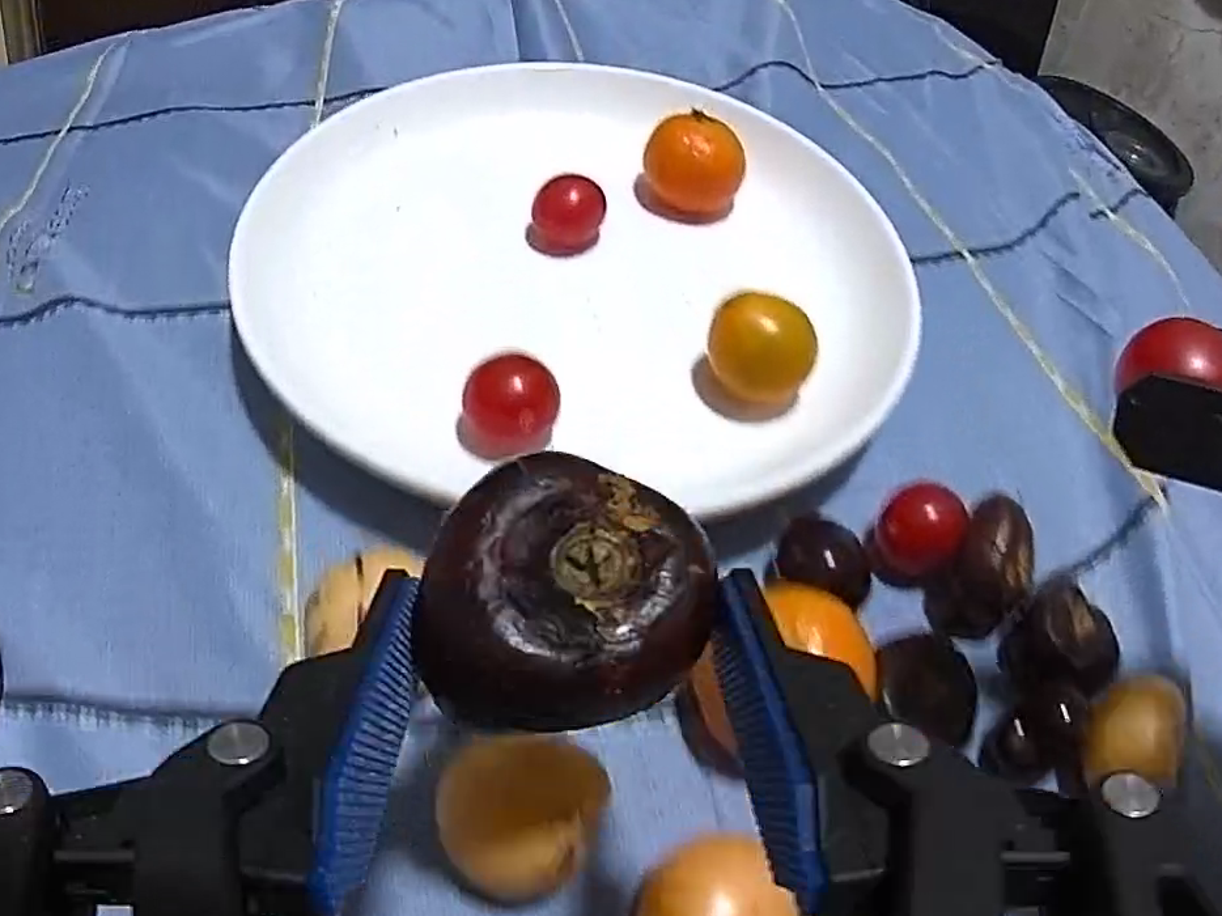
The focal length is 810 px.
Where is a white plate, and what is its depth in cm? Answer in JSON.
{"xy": [342, 275], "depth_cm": 30.0}
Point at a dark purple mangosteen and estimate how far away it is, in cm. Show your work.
Location: (564, 593)
Endpoints: (421, 584), (713, 601)
Apparent size = √((713 - 421)² + (601 - 584)²) = 292 px
Physical size ≈ 4.1 cm
Depth = focal length · physical size / apparent size = 810 · 4.1 / 292 = 11.4 cm
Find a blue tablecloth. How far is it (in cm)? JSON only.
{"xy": [118, 370], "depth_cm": 26.9}
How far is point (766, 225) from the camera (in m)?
0.345
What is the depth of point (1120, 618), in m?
0.231
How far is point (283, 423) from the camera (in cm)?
26.3
